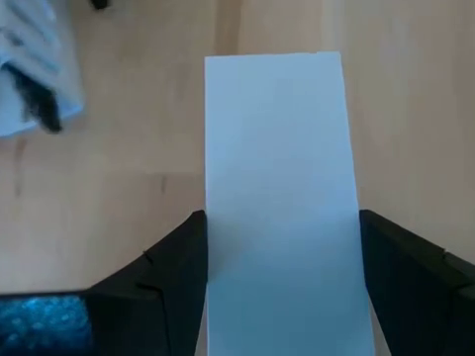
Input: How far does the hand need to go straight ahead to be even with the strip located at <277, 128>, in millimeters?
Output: 7
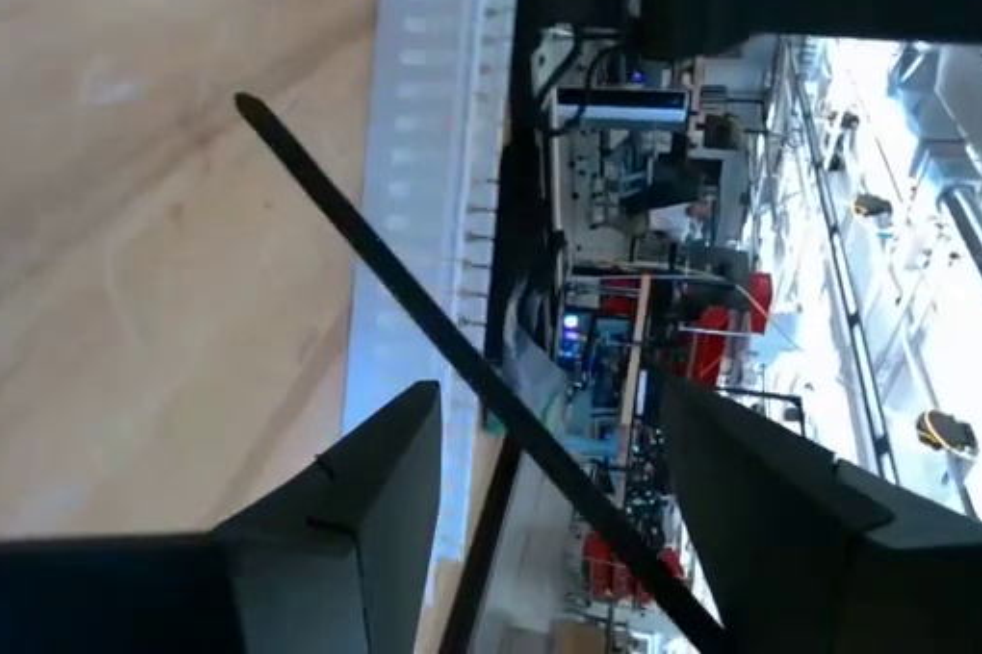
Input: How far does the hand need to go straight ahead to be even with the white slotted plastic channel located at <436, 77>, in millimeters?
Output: 183
